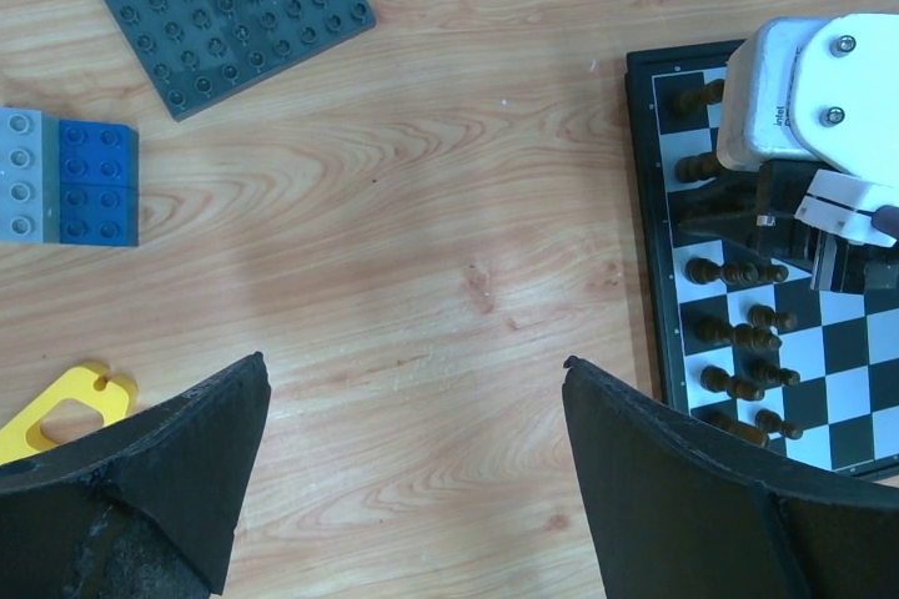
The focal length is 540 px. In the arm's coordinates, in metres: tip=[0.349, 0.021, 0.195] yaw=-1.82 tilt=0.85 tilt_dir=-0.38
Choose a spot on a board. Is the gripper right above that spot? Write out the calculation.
Board: pixel (860, 346)
Going straight down, the gripper lands at: (371, 318)
Error right in the image ≈ 0.341 m
Error up in the image ≈ -0.019 m
Image right, in the arm's axes = (cos(yaw), sin(yaw)) = (cos(-1.82), sin(-1.82)) = (-0.247, -0.969)
Image up, in the arm's axes = (-sin(yaw), cos(yaw)) = (0.969, -0.247)
Move = error right * image right + error up * image up = 0.341 * (-0.247, -0.969) + (-0.019) * (0.969, -0.247) = (-0.103, -0.326) m
Target = tip + move = (0.349, 0.021) + (-0.103, -0.326) = (0.246, -0.305) m
Distance to move = sqrt((-0.103)^2 + (-0.326)^2) = 0.342 m
Lined up (within 0.02 m)? 0.342 >= 0.02, so no
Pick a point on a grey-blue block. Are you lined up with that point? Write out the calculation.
Grey-blue block: pixel (11, 134)
Going straight down, the gripper lands at: (371, 318)
Error right in the image ≈ -0.175 m
Error up in the image ≈ 0.091 m
Image right, in the arm's axes = (cos(yaw), sin(yaw)) = (cos(-1.82), sin(-1.82)) = (-0.247, -0.969)
Image up, in the arm's axes = (-sin(yaw), cos(yaw)) = (0.969, -0.247)
Move = error right * image right + error up * image up = -0.175 * (-0.247, -0.969) + 0.091 * (0.969, -0.247) = (0.131, 0.147) m
Target = tip + move = (0.349, 0.021) + (0.131, 0.147) = (0.480, 0.168) m
Distance to move = sqrt(0.131^2 + 0.147^2) = 0.197 m
Lined up (within 0.02 m)? 0.197 >= 0.02, so no
